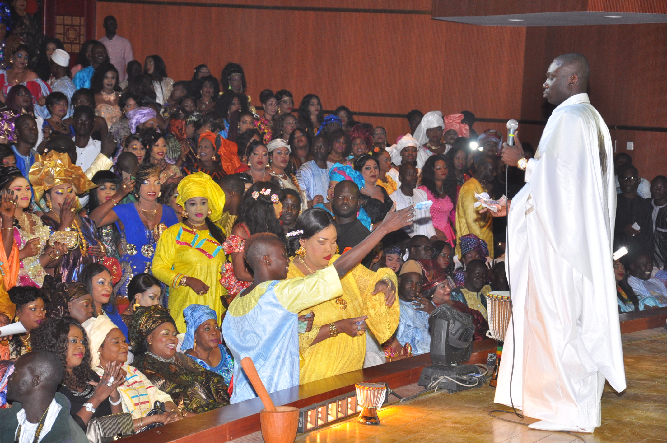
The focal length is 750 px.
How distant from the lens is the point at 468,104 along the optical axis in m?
11.8

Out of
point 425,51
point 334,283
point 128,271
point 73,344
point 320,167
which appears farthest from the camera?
point 425,51

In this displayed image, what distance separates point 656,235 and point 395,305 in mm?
6439

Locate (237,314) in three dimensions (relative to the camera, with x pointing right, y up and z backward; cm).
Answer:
(-47, -46, -372)

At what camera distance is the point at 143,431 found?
326 centimetres

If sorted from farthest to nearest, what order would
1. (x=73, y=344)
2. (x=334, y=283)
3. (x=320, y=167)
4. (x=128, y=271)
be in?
(x=320, y=167), (x=128, y=271), (x=73, y=344), (x=334, y=283)

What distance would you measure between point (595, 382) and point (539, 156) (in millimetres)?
1158

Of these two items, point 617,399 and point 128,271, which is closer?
point 617,399

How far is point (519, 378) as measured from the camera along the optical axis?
3.86 meters

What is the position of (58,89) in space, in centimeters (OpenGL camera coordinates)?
(-330, 159, -900)

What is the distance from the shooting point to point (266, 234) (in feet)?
12.5

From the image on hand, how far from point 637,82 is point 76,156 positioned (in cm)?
787

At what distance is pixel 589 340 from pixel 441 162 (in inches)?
192

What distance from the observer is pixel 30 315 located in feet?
15.3

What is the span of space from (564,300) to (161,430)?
6.55 feet

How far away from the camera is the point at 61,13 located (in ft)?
38.5

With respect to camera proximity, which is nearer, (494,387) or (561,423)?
(561,423)

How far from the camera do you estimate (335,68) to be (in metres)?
12.1

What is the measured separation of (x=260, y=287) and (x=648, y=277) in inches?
247

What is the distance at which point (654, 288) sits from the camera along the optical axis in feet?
27.8

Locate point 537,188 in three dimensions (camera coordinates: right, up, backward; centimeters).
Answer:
(103, 16, -379)

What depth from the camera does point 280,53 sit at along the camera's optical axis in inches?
476

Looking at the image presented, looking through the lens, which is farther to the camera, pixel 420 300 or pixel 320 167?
pixel 320 167
